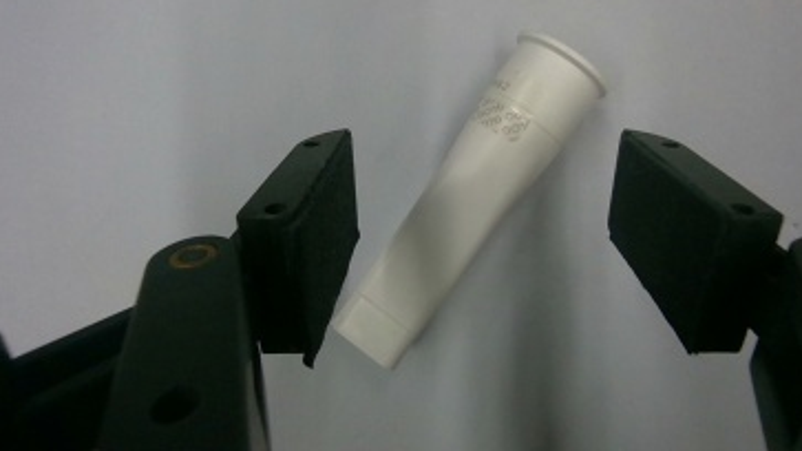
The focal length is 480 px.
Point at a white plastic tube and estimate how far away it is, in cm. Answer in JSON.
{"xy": [546, 89], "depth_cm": 11.2}
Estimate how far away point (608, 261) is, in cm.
13.3
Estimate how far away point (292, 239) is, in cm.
6.9
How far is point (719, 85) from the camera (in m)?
0.130
